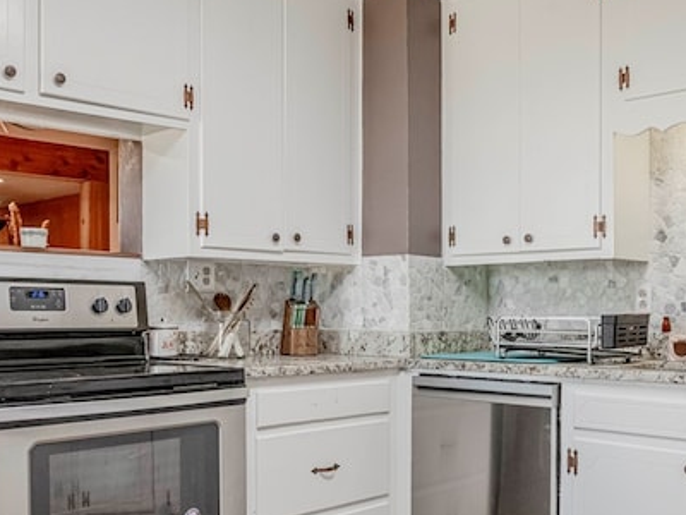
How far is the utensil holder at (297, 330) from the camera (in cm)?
360.9
